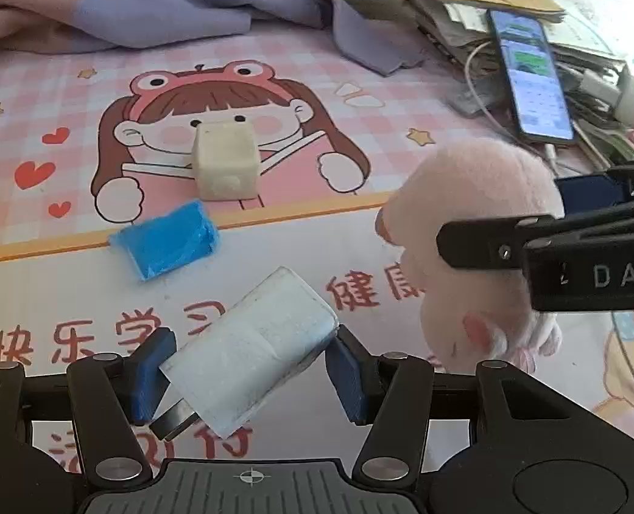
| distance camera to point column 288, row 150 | 34.5 centimetres |
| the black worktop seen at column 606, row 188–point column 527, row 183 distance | not found |
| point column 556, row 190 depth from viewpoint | 18.4 centimetres |
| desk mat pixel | column 313, row 99 |
